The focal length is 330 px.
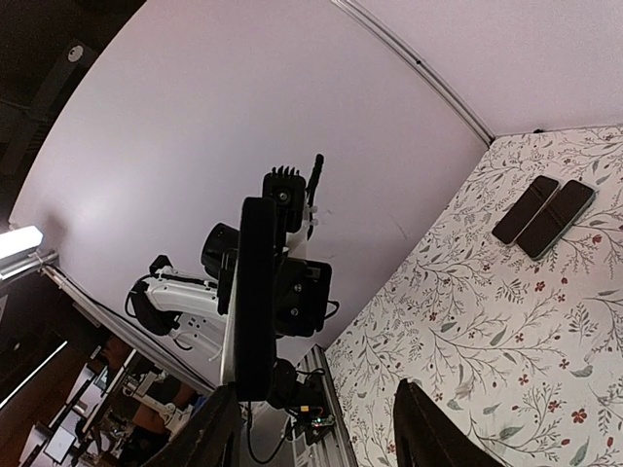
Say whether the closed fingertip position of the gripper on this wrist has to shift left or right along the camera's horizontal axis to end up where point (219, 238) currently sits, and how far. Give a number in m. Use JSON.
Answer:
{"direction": "left", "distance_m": 0.108}

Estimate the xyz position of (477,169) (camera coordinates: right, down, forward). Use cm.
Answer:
(39.9, -15.2, 73.1)

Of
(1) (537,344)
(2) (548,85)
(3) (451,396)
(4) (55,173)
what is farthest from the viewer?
(4) (55,173)

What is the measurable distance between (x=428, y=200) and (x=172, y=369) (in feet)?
2.651

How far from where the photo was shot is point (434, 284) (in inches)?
23.77

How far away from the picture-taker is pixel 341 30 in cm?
71.9

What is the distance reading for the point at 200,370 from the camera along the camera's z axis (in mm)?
811

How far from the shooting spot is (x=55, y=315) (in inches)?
30.33

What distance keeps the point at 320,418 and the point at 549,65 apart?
79.1cm

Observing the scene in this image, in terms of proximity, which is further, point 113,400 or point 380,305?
point 113,400

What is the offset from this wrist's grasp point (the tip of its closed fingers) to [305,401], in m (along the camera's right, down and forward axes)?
(-0.018, 0.288, 0.516)

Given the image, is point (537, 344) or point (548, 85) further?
point (548, 85)

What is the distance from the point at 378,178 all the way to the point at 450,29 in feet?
1.286

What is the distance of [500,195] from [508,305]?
10.67 inches

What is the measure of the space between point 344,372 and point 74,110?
905 millimetres

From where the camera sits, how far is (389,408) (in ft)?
1.547

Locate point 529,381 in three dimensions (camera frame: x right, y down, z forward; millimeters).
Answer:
(252, 175, 304)

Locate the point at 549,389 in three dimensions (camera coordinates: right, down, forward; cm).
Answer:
(26.1, 17.4, 27.4)

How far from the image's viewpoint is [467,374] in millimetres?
395

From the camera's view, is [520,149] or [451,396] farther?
[520,149]

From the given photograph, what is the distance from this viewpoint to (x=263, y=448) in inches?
26.58

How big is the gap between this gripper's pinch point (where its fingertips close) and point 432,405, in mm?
36

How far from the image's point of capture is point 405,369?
510 millimetres

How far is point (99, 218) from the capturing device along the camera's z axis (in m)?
0.716

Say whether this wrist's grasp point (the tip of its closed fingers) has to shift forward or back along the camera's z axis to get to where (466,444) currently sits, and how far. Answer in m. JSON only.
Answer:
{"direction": "back", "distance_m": 0.036}

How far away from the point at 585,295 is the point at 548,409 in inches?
5.69

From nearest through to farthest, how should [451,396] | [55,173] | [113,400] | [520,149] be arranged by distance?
[451,396], [520,149], [55,173], [113,400]
